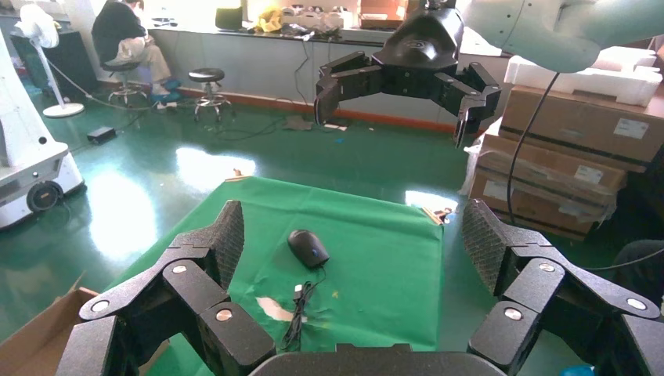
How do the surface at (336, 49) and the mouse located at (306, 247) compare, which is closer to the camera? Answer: the mouse located at (306, 247)
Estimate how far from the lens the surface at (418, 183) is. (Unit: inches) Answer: approx. 85.4 in
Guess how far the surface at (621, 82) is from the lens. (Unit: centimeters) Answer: approx. 142.3 cm
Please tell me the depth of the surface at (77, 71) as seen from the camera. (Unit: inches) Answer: approx. 131.6 in
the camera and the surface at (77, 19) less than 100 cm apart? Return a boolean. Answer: false
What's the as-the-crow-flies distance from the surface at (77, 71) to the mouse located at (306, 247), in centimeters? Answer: approx. 387.9 cm
